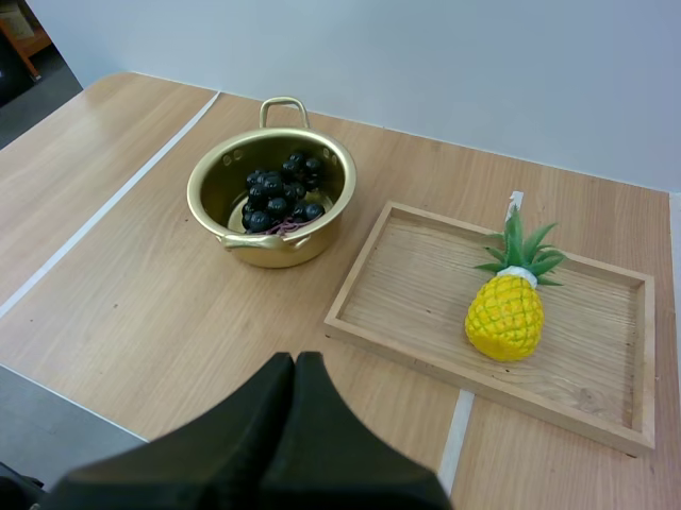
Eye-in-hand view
Tell me the distance between the camera and the spot at pixel [315, 151]. In centimeters, please. Number only. 45.0
What's the straight distance from the spot at pixel [510, 92] over to the spot at pixel [345, 188] in centimeters? Number only. 22.4
Estimate the camera's range to the spot at pixel [510, 92]. In centimeters, please. Number only. 45.2
From where this photo was taken, how far away is the spot at pixel [26, 50] in centimeters? Number only. 211.0
